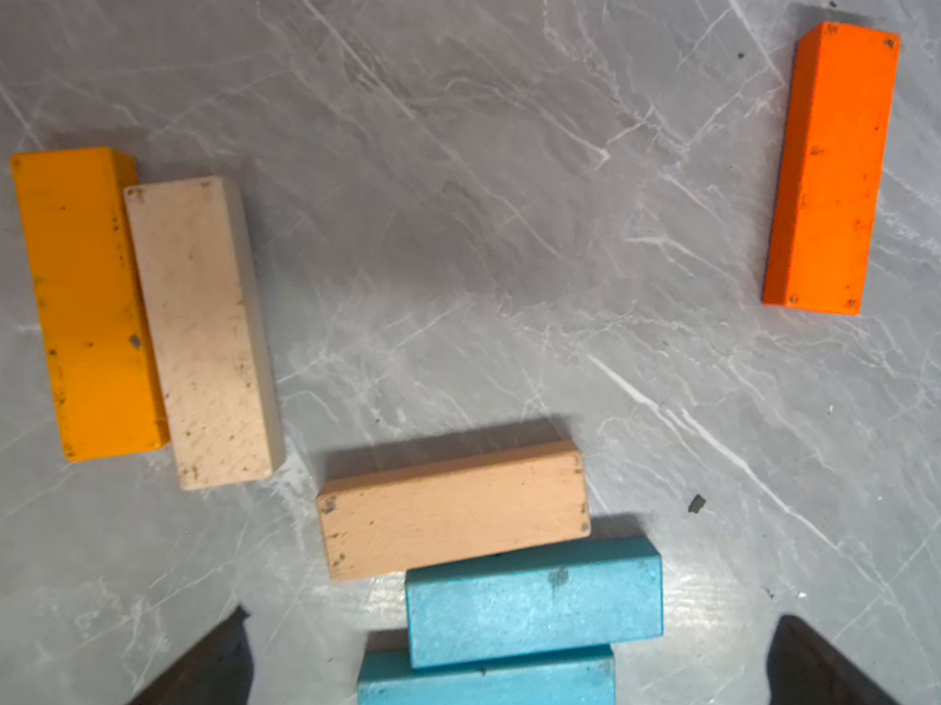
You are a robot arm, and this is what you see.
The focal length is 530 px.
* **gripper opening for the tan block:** 3.2 cm
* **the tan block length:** 8.8 cm
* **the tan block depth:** 17.8 cm
